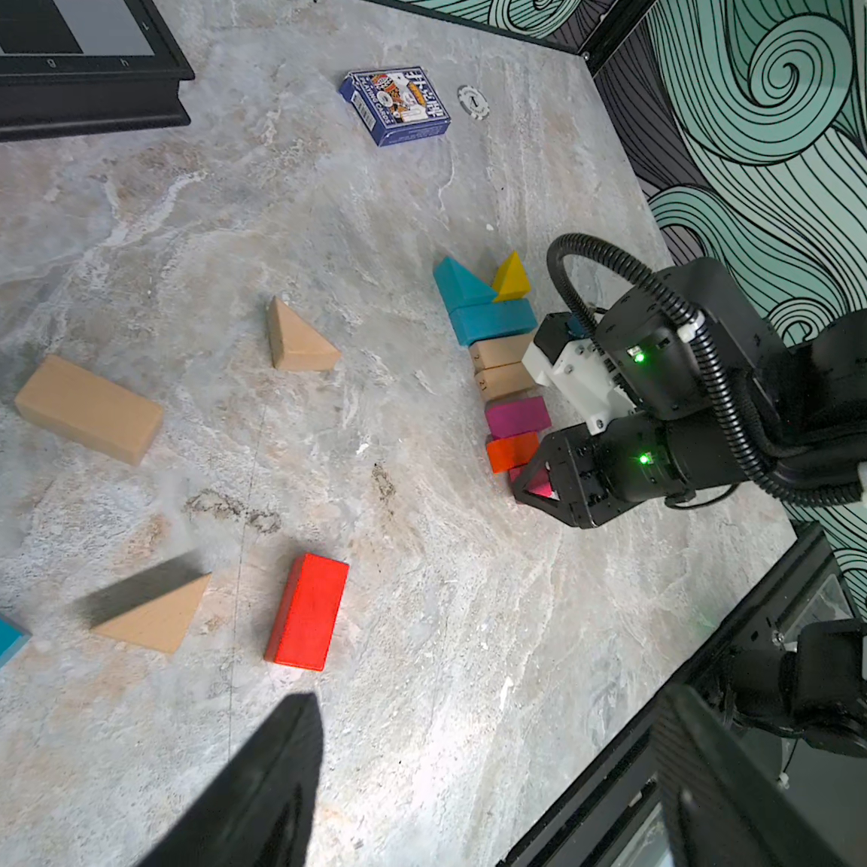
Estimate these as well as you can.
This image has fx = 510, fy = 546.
> State the distance between the gripper fingertips and the red block seen at column 301, row 636. Give it in millimetres. Number only.
231
